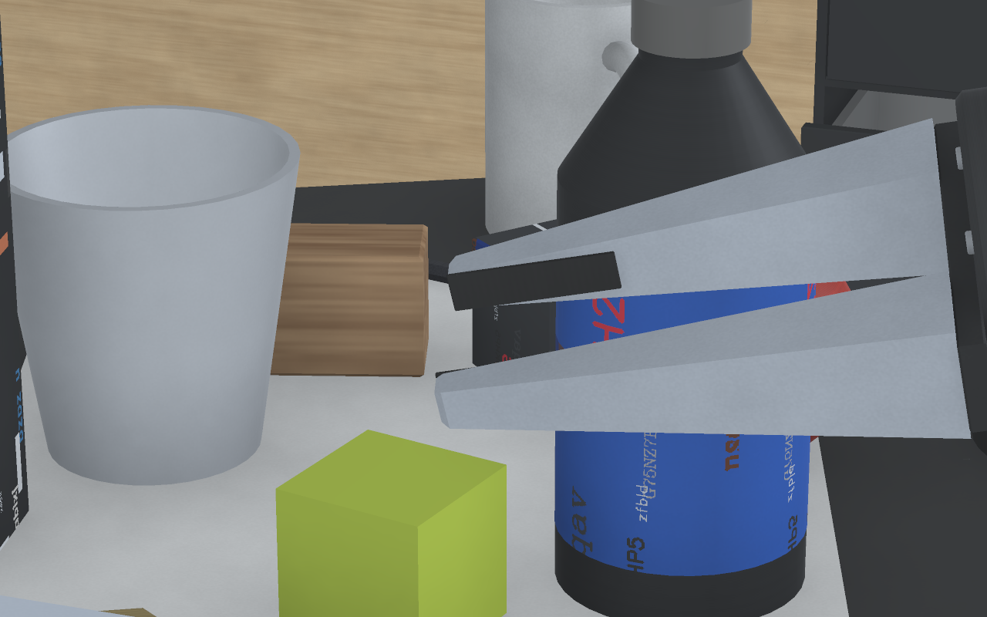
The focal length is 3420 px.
* **the cup at 151,284 estimated length:** 0.113 m
* **the cup at 151,284–the block at 393,533 distance:** 0.124 m
* **gripper opening for the cup at 151,284:** 0.073 m
* **camera-to-block at 393,533 distance:** 0.841 m
